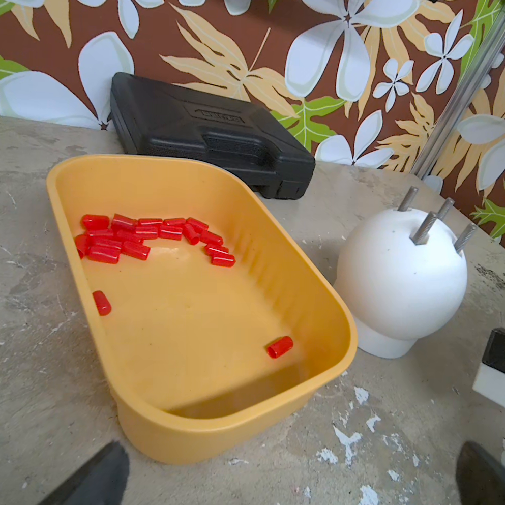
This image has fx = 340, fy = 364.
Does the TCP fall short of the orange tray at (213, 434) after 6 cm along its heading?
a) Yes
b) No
b) No
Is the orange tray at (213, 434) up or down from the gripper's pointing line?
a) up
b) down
b) down
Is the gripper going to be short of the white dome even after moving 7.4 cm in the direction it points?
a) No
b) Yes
b) Yes
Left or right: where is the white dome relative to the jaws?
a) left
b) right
b) right
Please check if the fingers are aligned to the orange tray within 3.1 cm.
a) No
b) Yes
a) No
